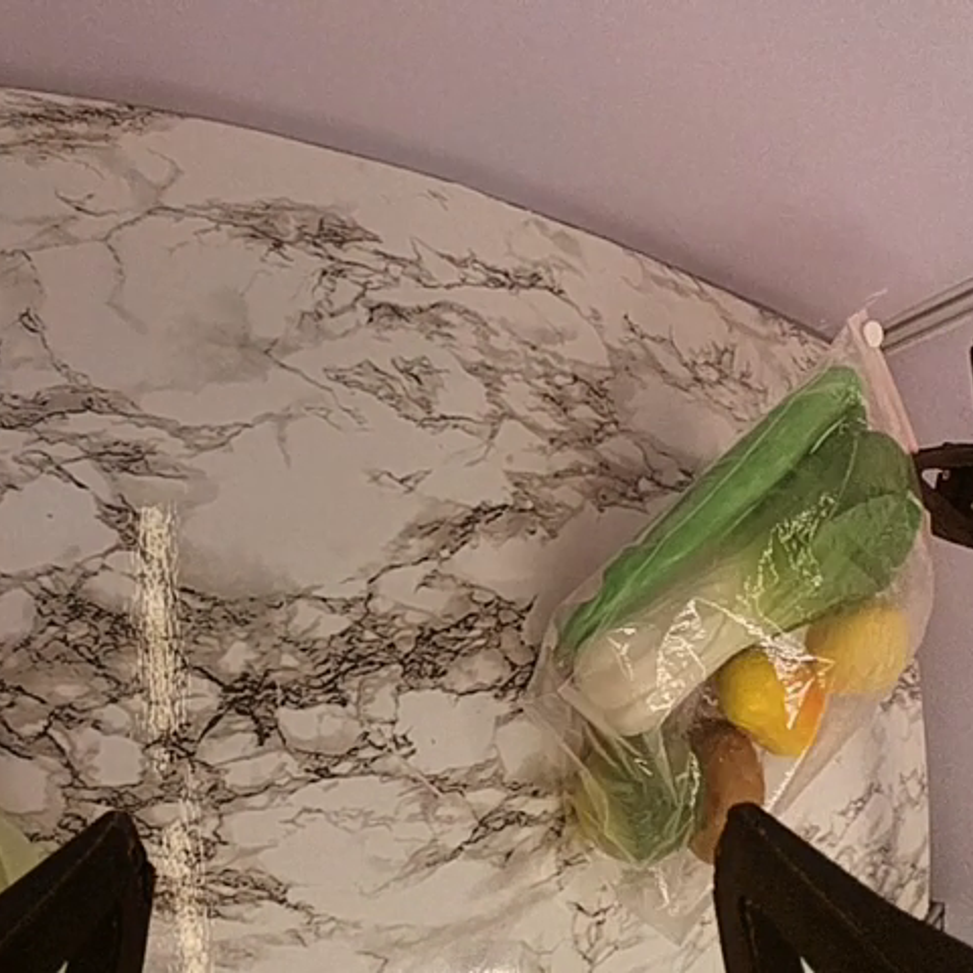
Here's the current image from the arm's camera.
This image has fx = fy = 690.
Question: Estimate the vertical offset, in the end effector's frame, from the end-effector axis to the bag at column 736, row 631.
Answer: 82 mm down

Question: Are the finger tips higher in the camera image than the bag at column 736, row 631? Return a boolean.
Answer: False

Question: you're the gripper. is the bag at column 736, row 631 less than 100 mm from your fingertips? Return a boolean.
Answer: False

